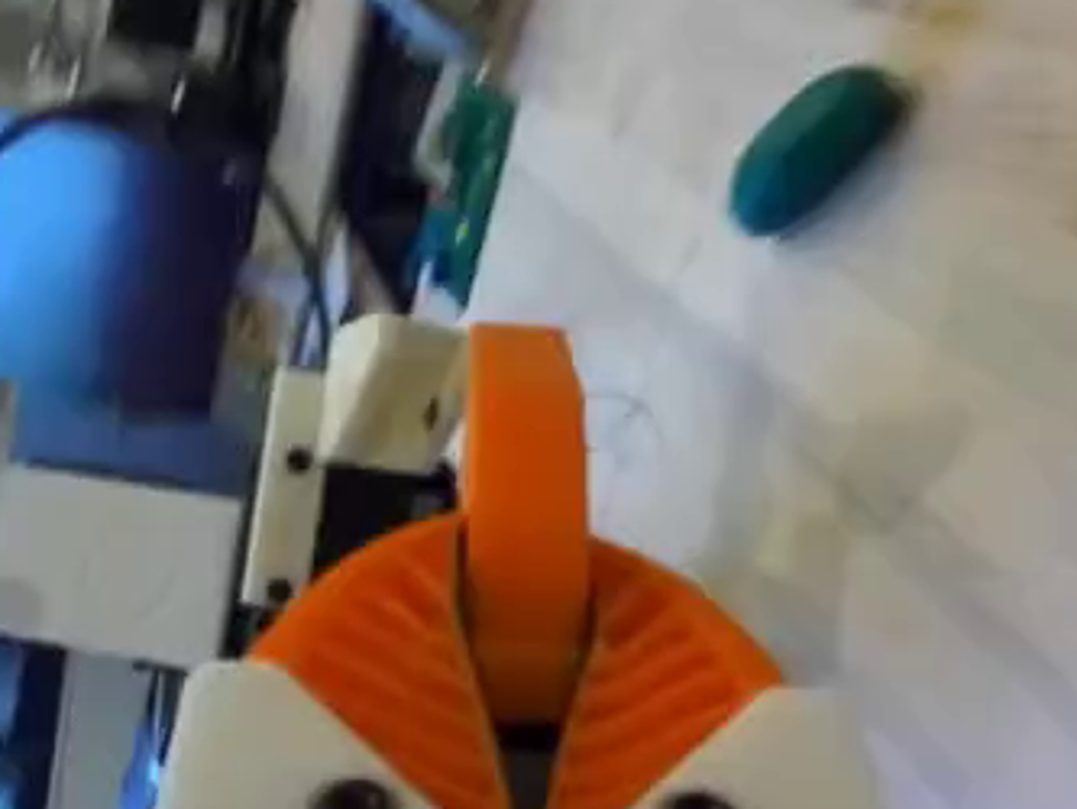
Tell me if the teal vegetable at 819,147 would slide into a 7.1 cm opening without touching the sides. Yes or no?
yes
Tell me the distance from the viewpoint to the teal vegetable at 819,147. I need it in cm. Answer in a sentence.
Relative to the camera, the teal vegetable at 819,147 sits at a depth of 41.7 cm.
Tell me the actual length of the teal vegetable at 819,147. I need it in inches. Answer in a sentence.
Based on the photo, the length of the teal vegetable at 819,147 is estimated at 3.3 in.
